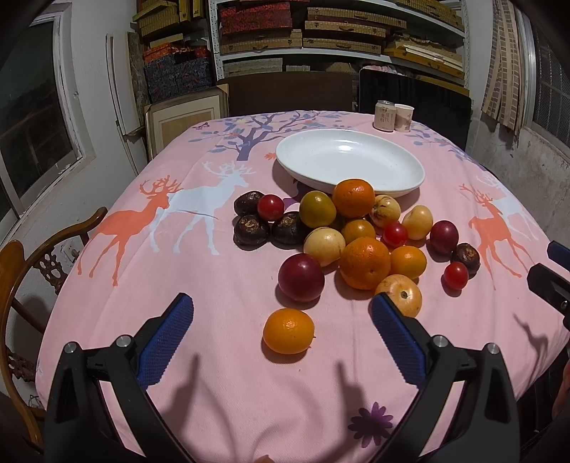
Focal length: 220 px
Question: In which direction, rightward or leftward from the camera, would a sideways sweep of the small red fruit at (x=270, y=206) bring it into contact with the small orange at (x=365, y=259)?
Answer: rightward

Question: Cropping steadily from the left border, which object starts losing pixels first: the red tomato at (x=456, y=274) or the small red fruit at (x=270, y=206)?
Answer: the small red fruit

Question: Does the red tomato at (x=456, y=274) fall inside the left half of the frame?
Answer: no

